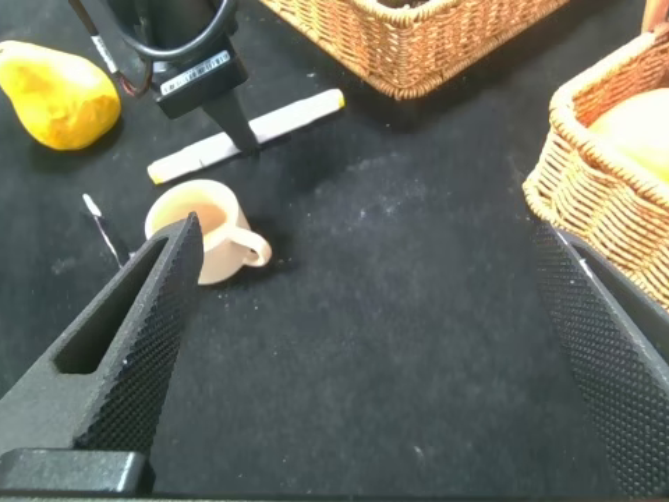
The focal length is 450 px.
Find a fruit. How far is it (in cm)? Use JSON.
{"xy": [59, 88], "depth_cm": 32.5}
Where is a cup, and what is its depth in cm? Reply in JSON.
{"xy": [234, 246], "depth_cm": 26.1}
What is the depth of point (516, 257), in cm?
26.2
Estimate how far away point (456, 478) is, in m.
0.207
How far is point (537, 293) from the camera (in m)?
0.249
